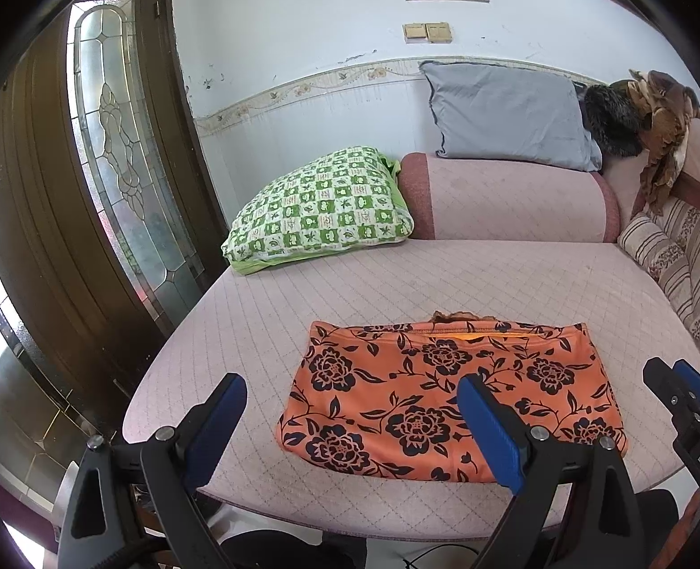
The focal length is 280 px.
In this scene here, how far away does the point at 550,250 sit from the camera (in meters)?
0.609

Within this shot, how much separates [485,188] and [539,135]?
1.041 ft

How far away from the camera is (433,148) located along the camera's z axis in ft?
2.943

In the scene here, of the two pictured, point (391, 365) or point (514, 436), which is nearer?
point (514, 436)

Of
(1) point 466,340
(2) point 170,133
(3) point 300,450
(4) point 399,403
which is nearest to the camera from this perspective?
(3) point 300,450

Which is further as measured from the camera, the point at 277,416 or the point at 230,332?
the point at 230,332

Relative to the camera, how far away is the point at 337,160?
0.770 m

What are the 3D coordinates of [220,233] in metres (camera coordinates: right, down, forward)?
(-0.615, -0.248, 1.189)

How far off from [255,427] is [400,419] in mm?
208

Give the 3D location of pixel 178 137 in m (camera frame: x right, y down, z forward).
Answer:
(-0.723, -0.634, 0.874)

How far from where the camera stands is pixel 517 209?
0.671 meters

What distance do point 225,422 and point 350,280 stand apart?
0.546 metres

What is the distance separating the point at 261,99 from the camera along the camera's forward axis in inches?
36.19

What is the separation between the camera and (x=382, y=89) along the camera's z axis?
2.679ft

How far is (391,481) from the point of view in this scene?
25.5cm

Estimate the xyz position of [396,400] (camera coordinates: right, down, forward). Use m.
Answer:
(0.059, 0.143, 0.316)

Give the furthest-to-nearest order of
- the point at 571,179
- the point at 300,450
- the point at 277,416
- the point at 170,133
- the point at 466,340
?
the point at 170,133
the point at 571,179
the point at 466,340
the point at 277,416
the point at 300,450

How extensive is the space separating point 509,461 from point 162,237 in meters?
1.149

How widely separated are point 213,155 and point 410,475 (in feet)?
4.446

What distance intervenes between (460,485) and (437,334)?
0.237 metres

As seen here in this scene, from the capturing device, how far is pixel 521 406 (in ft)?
0.877

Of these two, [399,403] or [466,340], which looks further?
[466,340]

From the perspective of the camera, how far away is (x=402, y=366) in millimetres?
366
